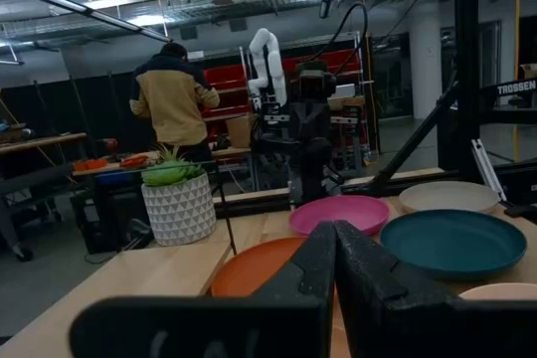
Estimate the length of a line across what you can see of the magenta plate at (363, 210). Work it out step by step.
Physical size ≈ 19.5 cm
Opposite edges: (291, 214), (389, 214)
Size in pixels = 389 - 291 = 98 px
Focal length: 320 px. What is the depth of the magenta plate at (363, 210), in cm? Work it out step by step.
Depth = focal length × physical size / size in pixels = 320 × 19.5 / 98 = 63.7 cm
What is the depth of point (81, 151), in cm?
322.5
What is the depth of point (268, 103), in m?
2.347
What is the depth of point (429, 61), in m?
4.441
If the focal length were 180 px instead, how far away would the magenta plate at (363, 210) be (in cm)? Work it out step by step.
Depth = focal length × physical size / size in pixels = 180 × 19.5 / 98 = 35.8 cm
